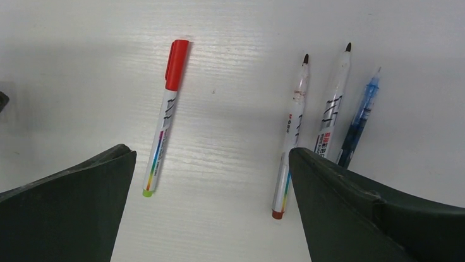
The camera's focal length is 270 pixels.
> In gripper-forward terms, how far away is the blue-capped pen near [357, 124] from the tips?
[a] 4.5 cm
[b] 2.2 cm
a
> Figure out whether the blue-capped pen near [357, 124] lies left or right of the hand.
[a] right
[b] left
a
